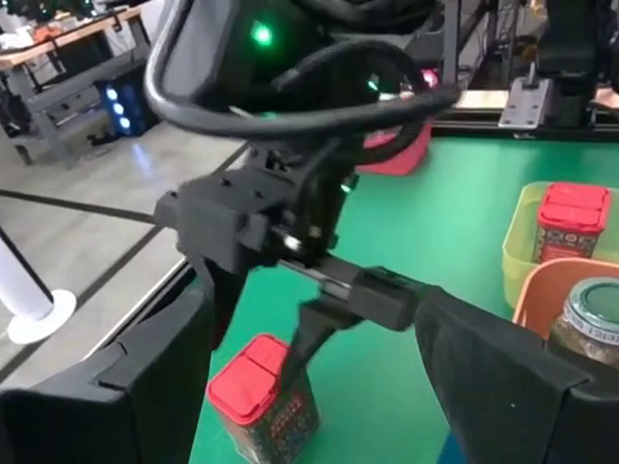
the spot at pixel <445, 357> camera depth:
0.1 metres.
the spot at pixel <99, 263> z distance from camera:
2.2 metres.
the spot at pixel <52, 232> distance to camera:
2.6 metres.
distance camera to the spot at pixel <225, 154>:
3.0 metres.
